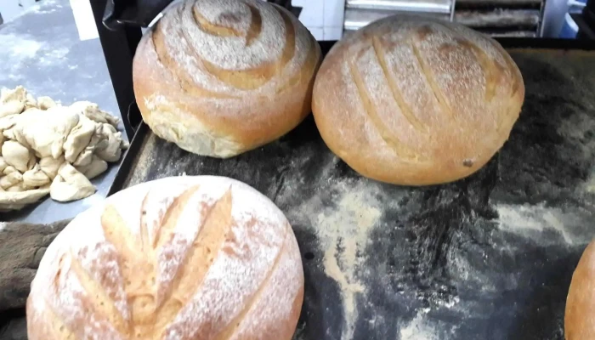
how wide would u say the round bread loaf @ <416, 100> is
I need it in centimetres. Tell me briefly.

Something like 25.0 centimetres.

